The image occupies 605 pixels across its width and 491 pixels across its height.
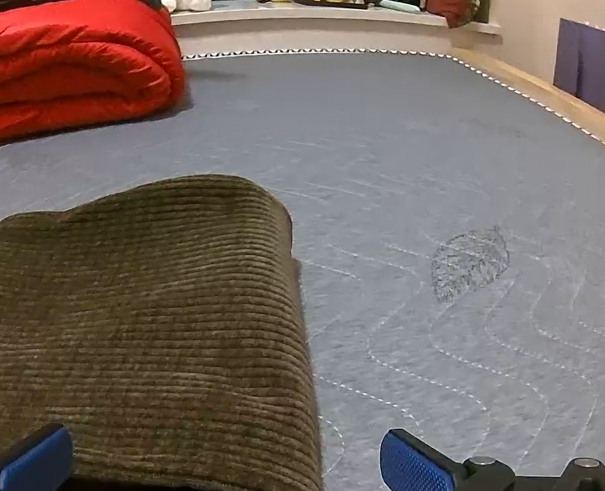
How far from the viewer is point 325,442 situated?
0.26 metres

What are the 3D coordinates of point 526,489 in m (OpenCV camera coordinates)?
(0.047, 0.045, 0.078)

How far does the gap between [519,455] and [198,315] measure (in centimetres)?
21.2

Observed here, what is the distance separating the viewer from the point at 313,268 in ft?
1.40

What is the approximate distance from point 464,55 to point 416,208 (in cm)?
104.8

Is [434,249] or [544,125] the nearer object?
[434,249]

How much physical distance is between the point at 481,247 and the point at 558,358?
0.553 ft

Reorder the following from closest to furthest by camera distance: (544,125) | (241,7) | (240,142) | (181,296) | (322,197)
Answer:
(181,296) → (322,197) → (240,142) → (544,125) → (241,7)

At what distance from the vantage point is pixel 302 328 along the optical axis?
27.6 cm

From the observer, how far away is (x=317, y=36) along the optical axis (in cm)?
132.6

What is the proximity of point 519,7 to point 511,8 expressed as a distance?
0.03m

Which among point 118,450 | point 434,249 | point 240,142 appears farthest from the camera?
point 240,142

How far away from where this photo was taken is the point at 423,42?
1.38 metres

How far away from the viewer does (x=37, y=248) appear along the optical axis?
32.4 cm

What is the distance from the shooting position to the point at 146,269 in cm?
30.7

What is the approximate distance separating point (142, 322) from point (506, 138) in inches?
28.62

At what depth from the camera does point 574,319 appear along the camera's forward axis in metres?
0.37

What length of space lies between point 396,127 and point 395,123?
1.9 cm

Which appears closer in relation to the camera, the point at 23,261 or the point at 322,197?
the point at 23,261

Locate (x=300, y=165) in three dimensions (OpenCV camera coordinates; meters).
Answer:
(-0.001, -0.106, 0.628)

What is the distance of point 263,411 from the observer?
212 millimetres

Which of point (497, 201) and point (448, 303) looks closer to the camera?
point (448, 303)

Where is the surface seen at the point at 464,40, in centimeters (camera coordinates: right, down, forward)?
(53.4, -67.0, 138.0)
